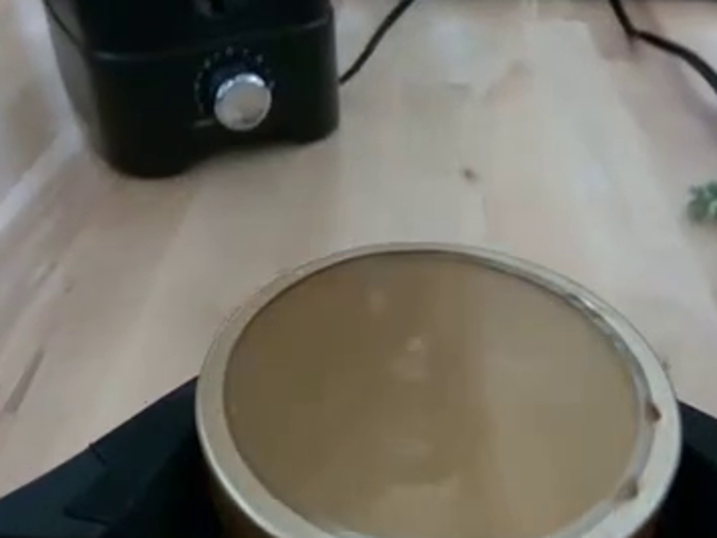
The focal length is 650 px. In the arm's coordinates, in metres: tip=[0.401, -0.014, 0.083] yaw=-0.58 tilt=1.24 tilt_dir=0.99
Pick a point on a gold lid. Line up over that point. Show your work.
Gold lid: at (427, 404)
Going straight down, the gripper lands at: (422, 397)
Offset right in the picture ≈ 0.000 m
Offset up in the picture ≈ -0.002 m
Picture right, in the arm's axes = (cos(yaw), sin(yaw)) = (cos(-0.58), sin(-0.58)) = (0.836, -0.548)
Picture up, in the arm's axes = (-sin(yaw), cos(yaw)) = (0.548, 0.836)
Move = offset right · picture right + offset up · picture up = 0.000 · (0.836, -0.548) + (-0.002) · (0.548, 0.836) = (-0.001, -0.002) m
Goal = tip + move = (0.401, -0.014) + (-0.001, -0.002) = (0.400, -0.016) m
Distance to move = √((-0.001)² + (-0.002)²) = 0.002 m
Lined up already (within 0.02 m)? 0.002 < 0.02, so yes
